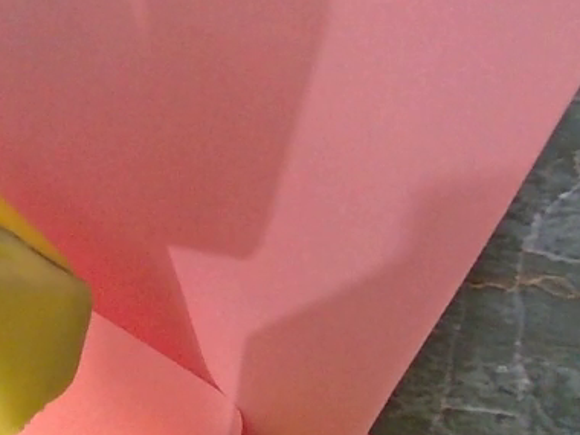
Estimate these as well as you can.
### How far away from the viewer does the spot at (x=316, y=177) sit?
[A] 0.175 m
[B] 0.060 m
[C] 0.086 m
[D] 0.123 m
[C]

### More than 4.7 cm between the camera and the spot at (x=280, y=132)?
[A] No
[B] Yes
[B]

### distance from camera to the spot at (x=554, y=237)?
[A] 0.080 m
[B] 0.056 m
[A]

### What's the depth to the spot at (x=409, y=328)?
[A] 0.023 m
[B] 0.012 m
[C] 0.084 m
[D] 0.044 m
[C]

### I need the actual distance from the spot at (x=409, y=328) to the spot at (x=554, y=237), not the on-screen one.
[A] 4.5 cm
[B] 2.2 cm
[B]

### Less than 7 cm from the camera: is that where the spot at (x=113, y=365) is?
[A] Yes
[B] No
[B]

